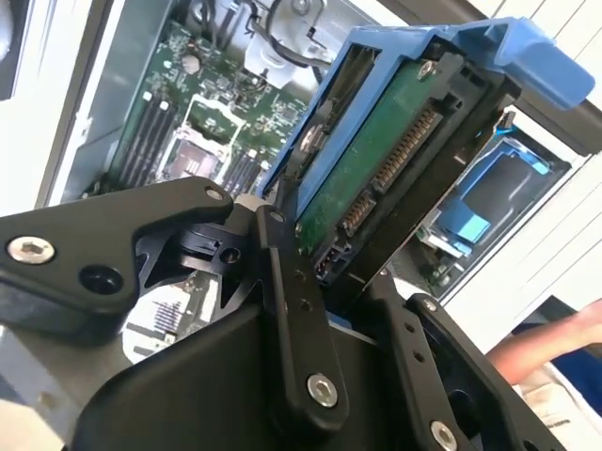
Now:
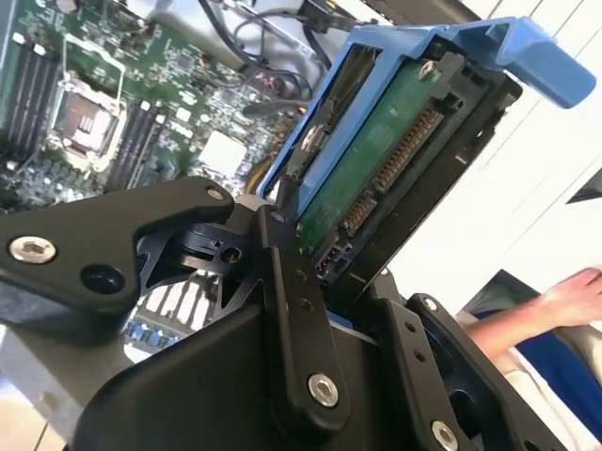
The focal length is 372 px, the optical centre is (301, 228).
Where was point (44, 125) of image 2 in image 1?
[154, 168]
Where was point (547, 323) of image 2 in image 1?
[582, 339]
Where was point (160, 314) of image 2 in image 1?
hidden
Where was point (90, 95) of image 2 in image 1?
[201, 142]
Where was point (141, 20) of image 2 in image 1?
[255, 78]
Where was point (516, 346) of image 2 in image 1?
[552, 361]
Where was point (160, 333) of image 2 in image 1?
hidden
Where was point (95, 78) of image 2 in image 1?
[206, 127]
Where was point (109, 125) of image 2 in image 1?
[214, 168]
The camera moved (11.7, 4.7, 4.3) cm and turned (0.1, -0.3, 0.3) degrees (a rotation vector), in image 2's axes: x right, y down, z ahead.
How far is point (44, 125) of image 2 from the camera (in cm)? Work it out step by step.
Match in image 1: (154, 168)
Lens distortion: small
Corrected for the turn = (154, 168) rotated by (-0.1, 0.3, -0.3) degrees = (156, 170)
Shift in x = 156 - 44 = 112 px
Pixels from centre = 156 - 301 = -145 px
Depth = (focal length * move right - pixels from centre * move ahead) / shift = (372 * 11.7 - (-145) * 4.3) / 112 = (4352.4 - (-623.5)) / 112 = 4975.9 / 112 = 44.4 cm
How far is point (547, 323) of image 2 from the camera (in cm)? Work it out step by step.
Match in image 1: (582, 339)
Lens distortion: small
Corrected for the turn = (582, 339) rotated by (-0.1, 0.3, -0.3) degrees = (586, 339)
Shift in x = 586 - 547 = 39 px
Pixels from centre = 586 - 301 = 285 px
Depth = (focal length * move right - pixels from centre * move ahead) / shift = (372 * 11.7 - 285 * 4.3) / 39 = (4352.4 - 1225.5) / 39 = 3126.9 / 39 = 80.2 cm
